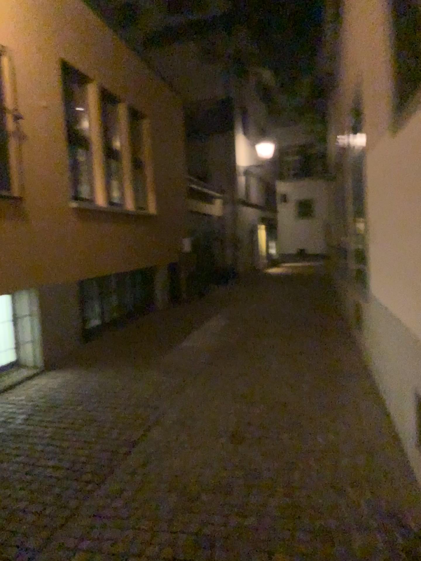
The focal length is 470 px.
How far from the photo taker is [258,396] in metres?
4.50

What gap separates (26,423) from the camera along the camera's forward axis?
161 inches

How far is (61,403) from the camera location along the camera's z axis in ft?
14.9

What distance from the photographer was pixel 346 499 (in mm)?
2654

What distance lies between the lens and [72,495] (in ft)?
9.69

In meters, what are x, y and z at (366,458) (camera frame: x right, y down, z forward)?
(1.04, 1.22, 3.13)

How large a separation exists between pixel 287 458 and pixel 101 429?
5.28 ft

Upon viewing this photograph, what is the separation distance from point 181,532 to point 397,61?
3164 millimetres

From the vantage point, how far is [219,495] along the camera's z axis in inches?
111

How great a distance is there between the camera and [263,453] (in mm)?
3318

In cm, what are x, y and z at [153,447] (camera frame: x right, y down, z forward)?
(-42, 131, 357)

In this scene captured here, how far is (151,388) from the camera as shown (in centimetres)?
496

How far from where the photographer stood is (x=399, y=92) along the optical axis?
10.3 feet

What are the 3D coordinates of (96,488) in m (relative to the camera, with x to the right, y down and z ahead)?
(-0.72, 1.37, 3.02)
